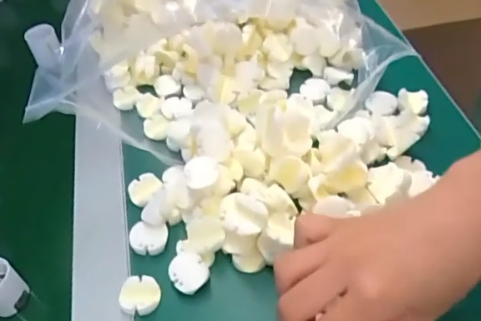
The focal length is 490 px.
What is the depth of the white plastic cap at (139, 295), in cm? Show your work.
Edges: (118, 296), (161, 296)
Physical span: about 2.9 cm
Span in pixels = 161 - 118 = 43 px
Distance from the camera = focal length * physical span / span in pixels = 490 * 2.9 / 43 = 33.0 cm
